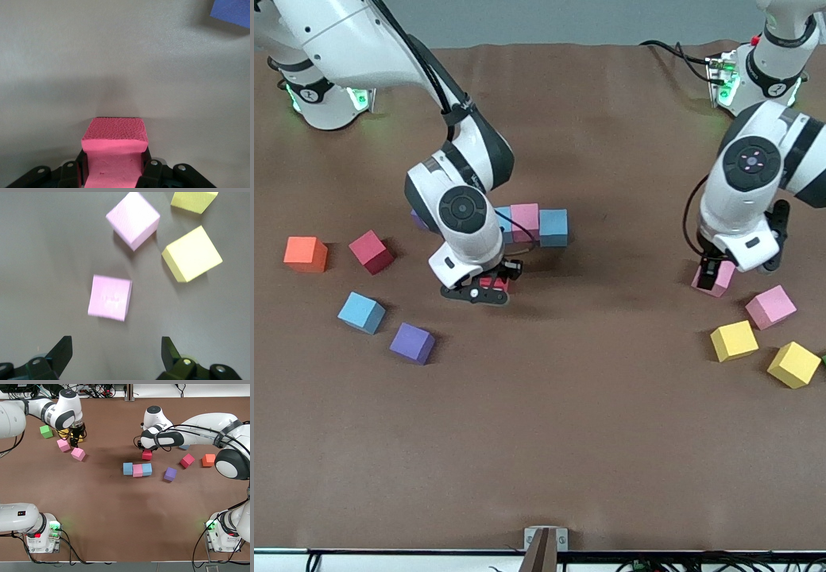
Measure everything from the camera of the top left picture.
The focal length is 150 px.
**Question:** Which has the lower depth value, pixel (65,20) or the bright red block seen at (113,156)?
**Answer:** bright red block seen at (113,156)

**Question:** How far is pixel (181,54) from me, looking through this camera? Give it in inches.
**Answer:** 6.9

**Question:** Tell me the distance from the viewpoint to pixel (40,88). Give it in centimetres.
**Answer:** 18.0

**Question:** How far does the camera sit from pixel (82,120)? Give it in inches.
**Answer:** 7.4

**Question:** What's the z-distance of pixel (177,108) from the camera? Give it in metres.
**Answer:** 0.189

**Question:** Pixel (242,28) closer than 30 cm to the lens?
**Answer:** Yes

